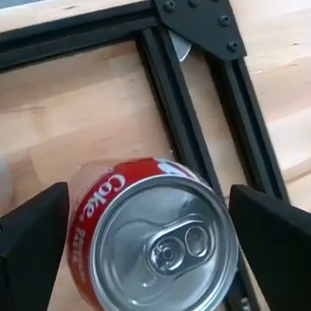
The planar move that aligns the end effector with the red can located at (156, 241) is 1 mm to the left and 11 mm down.
